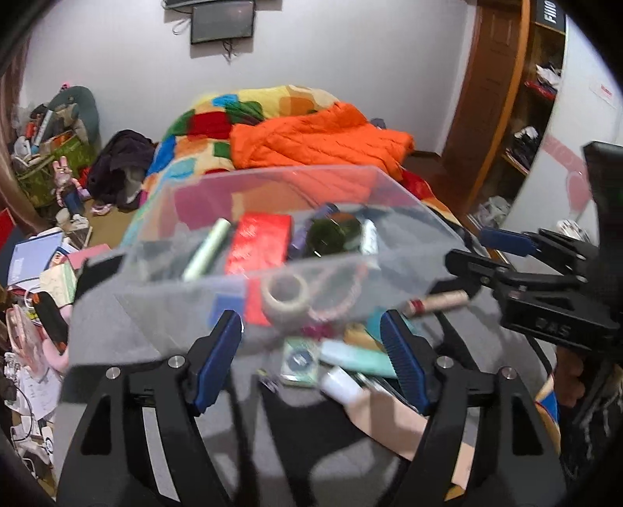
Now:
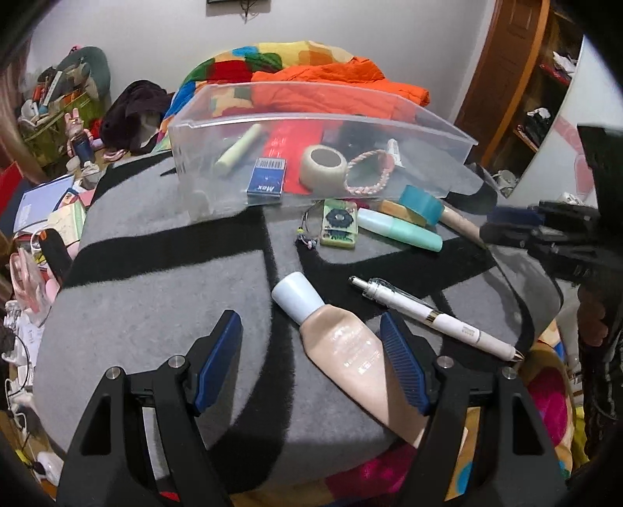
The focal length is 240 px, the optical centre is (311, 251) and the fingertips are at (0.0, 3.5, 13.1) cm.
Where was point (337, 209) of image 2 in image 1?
[298, 349]
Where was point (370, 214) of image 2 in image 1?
[333, 346]
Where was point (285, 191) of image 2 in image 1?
[248, 323]
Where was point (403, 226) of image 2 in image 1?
[366, 356]
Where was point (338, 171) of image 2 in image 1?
[300, 305]
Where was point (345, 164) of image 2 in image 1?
[308, 292]
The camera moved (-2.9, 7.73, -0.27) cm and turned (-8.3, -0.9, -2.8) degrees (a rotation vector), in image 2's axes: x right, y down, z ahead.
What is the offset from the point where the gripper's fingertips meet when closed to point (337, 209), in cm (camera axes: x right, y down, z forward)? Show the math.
In image 1: (298, 349)
Lens distortion: small
With the camera's turn undone = (298, 349) rotated by (8.3, 0.9, 2.8) degrees = (299, 310)
Parallax in y = 310 - 209 = 101 px
Pixels from centre = 310 - 251 = 59 px
Depth = (focal length * move down - pixels from centre * move ahead) / parallax = (240 * 7.73 - 59 * (-0.27)) / 101 = (1855.2 - (-15.93)) / 101 = 1871.13 / 101 = 18.5 cm
Right of the camera = (x - centre x) * depth / focal length = (337 - 311) * 18.5 / 240 = 2.0 cm
Down from the camera = (y - centre y) * depth / focal length = (209 - 251) * 18.5 / 240 = -3.2 cm
From the fingertips = (right, down, depth) - fingertips = (2.0, -3.2, 18.5) - (0.0, 3.5, 13.1) = (2.0, -6.7, 5.4) cm
Is that point where the fingertips would close? no
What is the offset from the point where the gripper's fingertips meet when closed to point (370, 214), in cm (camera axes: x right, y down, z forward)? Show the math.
In image 1: (333, 346)
Lens distortion: too large to triangulate
Estimated depth ≈ 17.7 cm
Right of the camera ≈ 4.5 cm
Down from the camera ≈ -2.9 cm
From the fingertips = (right, down, depth) - fingertips = (4.5, -2.9, 17.7) - (0.0, 3.5, 13.1) = (4.5, -6.4, 4.6) cm
Is that point where the fingertips would close? no
